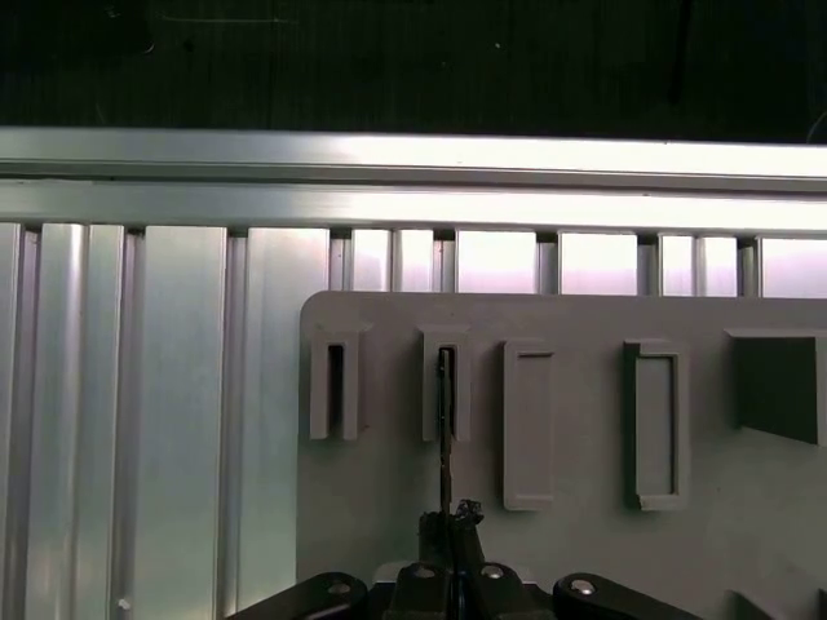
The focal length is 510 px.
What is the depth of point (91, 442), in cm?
19.1
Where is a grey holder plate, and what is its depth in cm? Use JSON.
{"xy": [641, 438], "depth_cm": 17.9}
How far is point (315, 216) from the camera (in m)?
0.196
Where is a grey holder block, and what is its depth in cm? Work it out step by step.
Pixel: (655, 364)
Endpoints: (655, 339), (660, 510)
Span in pixels = √((660 − 655)² + (510 − 339)²) = 171 px
True span ≈ 5.9 cm
Depth = focal length × true span / span in pixels = 510 × 5.9 / 171 = 17.6 cm
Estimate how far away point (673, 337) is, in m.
0.190
